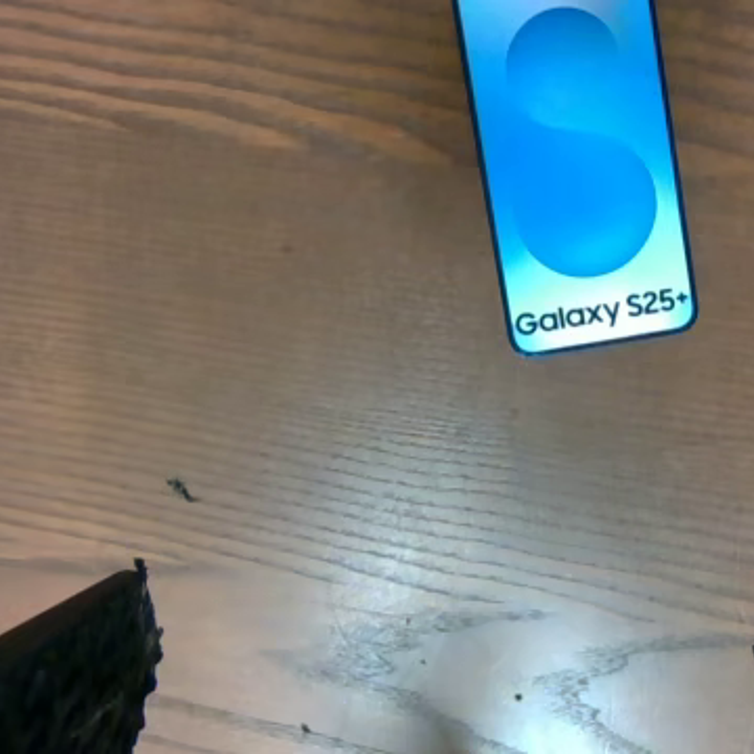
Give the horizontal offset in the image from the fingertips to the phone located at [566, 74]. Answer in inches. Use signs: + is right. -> +1.5
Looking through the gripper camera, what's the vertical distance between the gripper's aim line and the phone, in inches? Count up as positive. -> +2.5
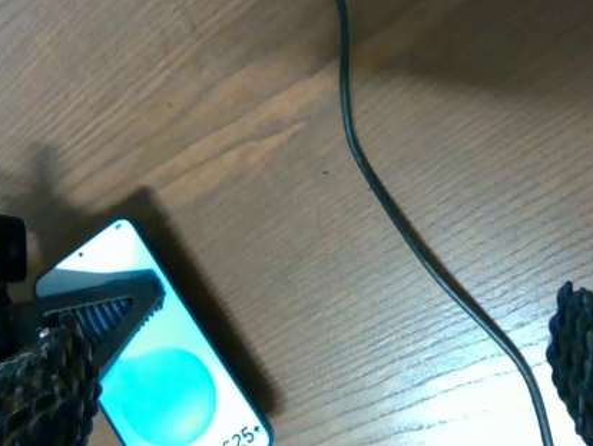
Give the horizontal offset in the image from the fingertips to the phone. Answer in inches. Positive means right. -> -3.1
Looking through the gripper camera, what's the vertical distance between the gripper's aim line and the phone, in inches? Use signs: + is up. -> -6.4
